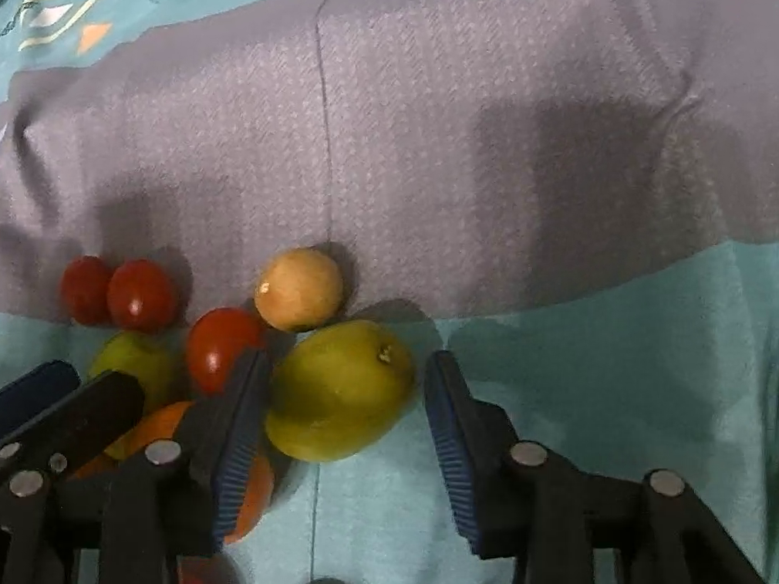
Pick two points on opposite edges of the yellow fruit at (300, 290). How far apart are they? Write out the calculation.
Actual size ≈ 2.7 cm
Edges: (255, 290), (343, 290)
Size in the image = 343 - 255 = 88 px
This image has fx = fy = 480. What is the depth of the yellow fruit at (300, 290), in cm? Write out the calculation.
Distance from the camera = focal length × actual size / size in the image = 480 × 2.7 / 88 = 14.7 cm
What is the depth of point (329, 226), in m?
0.16
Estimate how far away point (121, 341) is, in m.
0.15
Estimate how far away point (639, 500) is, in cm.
6.3
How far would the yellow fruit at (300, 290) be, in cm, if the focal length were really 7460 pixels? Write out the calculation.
Distance from the camera = focal length × actual size / size in the image = 7460 × 2.7 / 88 = 228.9 cm
